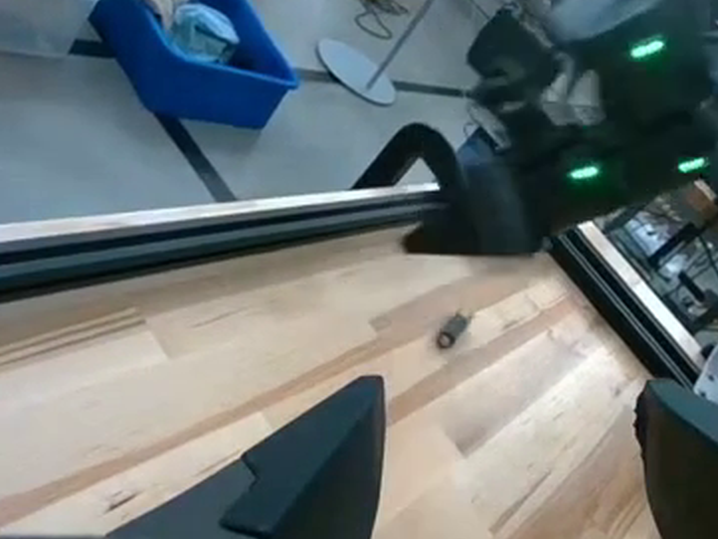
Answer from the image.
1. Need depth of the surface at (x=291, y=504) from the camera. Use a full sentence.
The surface at (x=291, y=504) lies at roughly 64 millimetres from the camera.
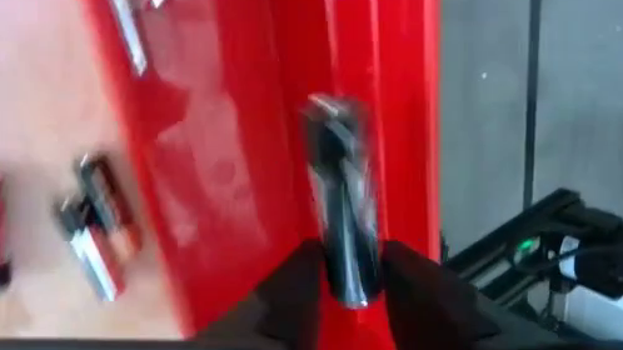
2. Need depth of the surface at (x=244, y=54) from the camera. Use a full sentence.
The surface at (x=244, y=54) lies at roughly 213 millimetres from the camera.
